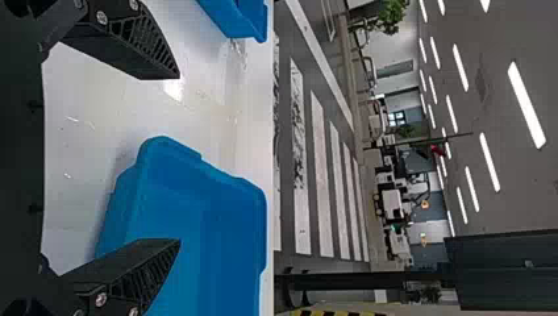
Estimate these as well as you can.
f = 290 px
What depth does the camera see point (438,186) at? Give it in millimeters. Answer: 8762
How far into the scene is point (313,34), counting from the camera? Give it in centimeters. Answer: 486.1
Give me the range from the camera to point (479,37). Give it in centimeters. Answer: 514.5
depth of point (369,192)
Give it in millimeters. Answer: 7523
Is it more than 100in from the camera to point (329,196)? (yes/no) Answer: Yes.
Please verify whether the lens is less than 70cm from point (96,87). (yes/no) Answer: Yes.
